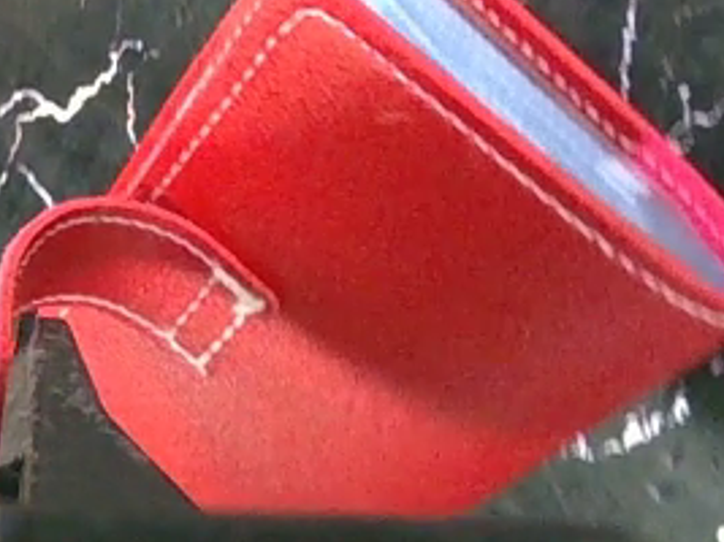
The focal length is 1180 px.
the surface at [565, 117] camera range: 159 millimetres
the surface at [549, 155] depth estimate: 152 millimetres
measured depth of the surface at [486, 14]: 166 millimetres
